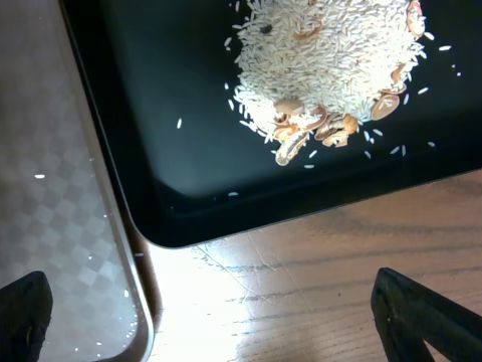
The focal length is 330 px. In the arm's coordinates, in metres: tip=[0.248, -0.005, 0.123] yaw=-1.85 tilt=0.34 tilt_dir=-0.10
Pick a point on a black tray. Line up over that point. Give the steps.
Black tray: at (187, 181)
Spot straight below the gripper: (217, 212)
Gap right in the picture ≈ -0.021 m
Gap up in the picture ≈ 0.020 m
Picture right, in the arm's axes = (cos(yaw), sin(yaw)) = (cos(-1.85), sin(-1.85)) = (-0.276, -0.961)
Picture up, in the arm's axes = (-sin(yaw), cos(yaw)) = (0.961, -0.276)
Move = gap right × picture right + gap up × picture up = -0.021 × (-0.276, -0.961) + 0.020 × (0.961, -0.276) = (0.025, 0.015) m
New position = tip + move = (0.248, -0.005) + (0.025, 0.015) = (0.273, 0.010) m
Distance to move = √(0.025² + 0.015²) = 0.029 m
Lined up to begin with (within 0.02 m)? 0.029 ≥ 0.02, so no
